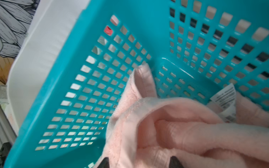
sensor-to-point at column 33, row 18 distance	35.6 cm
Distance (the point at column 152, row 94, the teal basket at pixel column 137, row 10)	9.8 cm
sensor-to-teal basket at pixel column 137, row 10 distance	11.9 cm
the point at column 233, row 111 distance from viewpoint	11.2 cm
est. distance the point at column 89, row 50 to the point at column 135, row 27	5.4 cm
camera proximity the point at column 104, row 139 vs the point at column 89, row 50	the point at column 89, row 50
farther item, the point at column 135, row 27 vs the point at column 98, row 21	the point at column 135, row 27
